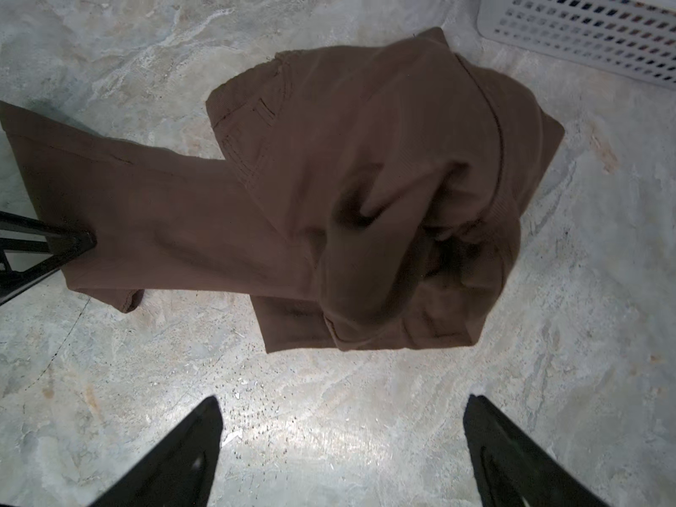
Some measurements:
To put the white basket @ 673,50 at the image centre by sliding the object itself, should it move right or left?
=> left
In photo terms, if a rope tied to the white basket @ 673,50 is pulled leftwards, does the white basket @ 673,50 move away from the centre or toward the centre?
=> toward the centre
